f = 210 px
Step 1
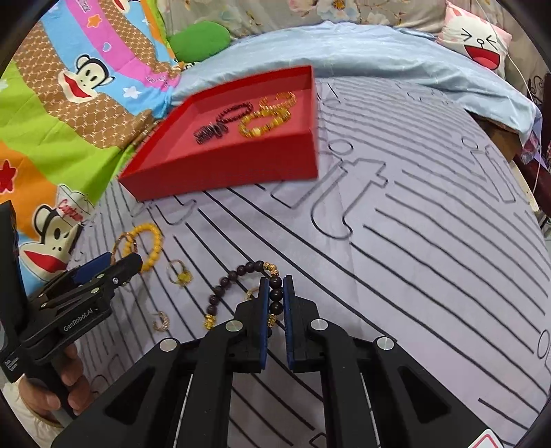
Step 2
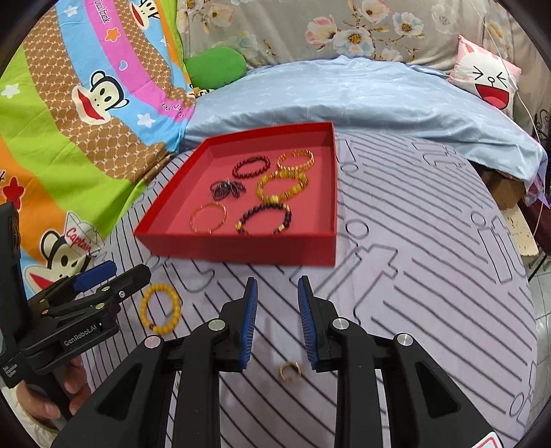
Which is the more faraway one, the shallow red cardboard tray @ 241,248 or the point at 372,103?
The point at 372,103.
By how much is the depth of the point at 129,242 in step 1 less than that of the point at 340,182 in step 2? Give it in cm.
6.6 cm.
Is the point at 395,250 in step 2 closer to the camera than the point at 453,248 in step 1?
No.
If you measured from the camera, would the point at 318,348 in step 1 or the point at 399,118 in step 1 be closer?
The point at 318,348 in step 1.
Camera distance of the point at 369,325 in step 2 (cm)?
15.6 cm.
